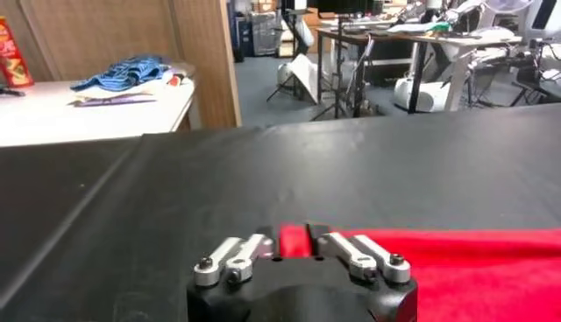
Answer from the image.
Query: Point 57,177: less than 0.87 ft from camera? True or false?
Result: false
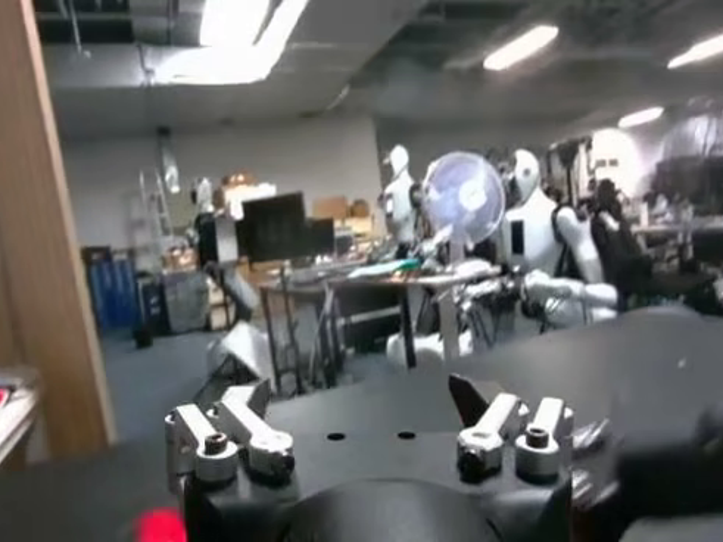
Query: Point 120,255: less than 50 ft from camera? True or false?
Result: true
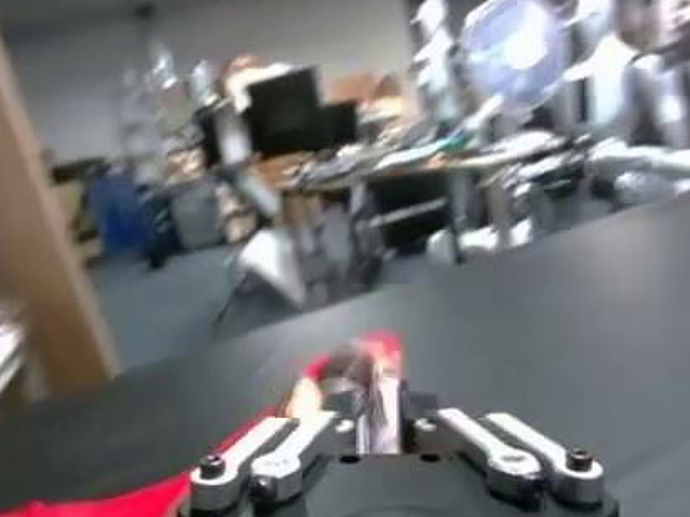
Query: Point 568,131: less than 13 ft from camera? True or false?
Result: true
